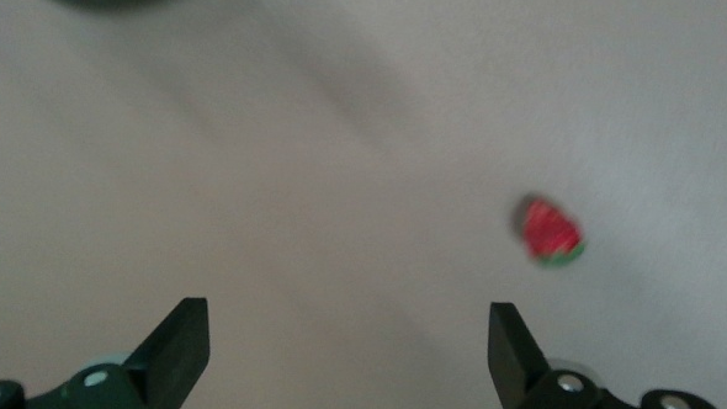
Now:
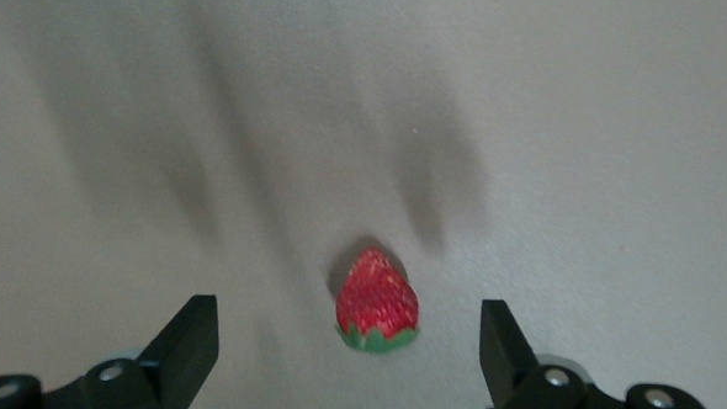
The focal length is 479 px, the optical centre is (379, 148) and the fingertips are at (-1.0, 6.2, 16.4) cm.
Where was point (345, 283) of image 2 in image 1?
[526, 227]
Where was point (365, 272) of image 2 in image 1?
[538, 217]
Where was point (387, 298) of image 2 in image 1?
[559, 227]
